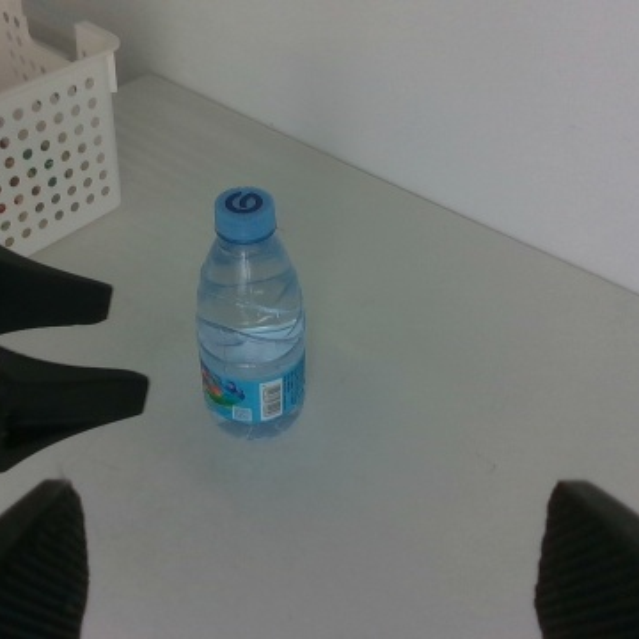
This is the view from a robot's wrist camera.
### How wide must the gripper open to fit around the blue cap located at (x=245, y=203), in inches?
1.2 inches

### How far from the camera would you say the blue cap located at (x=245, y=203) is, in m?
It's roughly 0.422 metres from the lens.

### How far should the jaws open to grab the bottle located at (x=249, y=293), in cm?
Around 5.9 centimetres across.

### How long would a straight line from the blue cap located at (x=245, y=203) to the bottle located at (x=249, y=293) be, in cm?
I'd say 4.8 centimetres.

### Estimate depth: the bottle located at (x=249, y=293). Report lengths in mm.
Looks like 432 millimetres.

